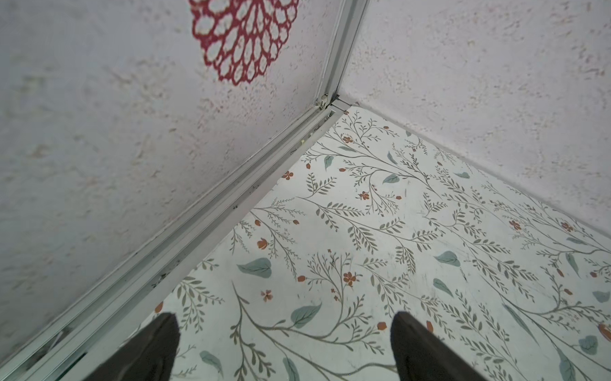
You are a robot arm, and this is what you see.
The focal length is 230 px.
Question: From where this photo was taken, how far away is the point at <497, 297>, in cm? Answer in a sentence.
Answer: The camera sees the point at <497, 297> at a depth of 26.0 centimetres.

Question: what depth is the point at <330, 75> at
(Unit: cm) Answer in a sentence.
Answer: From where the picture was taken, the point at <330, 75> is about 45.5 centimetres away.

Question: Along the camera's depth axis, how much farther is the point at <413, 135> than the point at <177, 128>, in cm? Answer in a sentence.
Answer: The additional distance from the camera to the point at <413, 135>, beyond the point at <177, 128>, is 19.2 centimetres.

Question: Could you estimate how far the point at <457, 213> is from the camera, in cm? Answer in a sentence.
Answer: The distance from the camera to the point at <457, 213> is 32.5 centimetres.

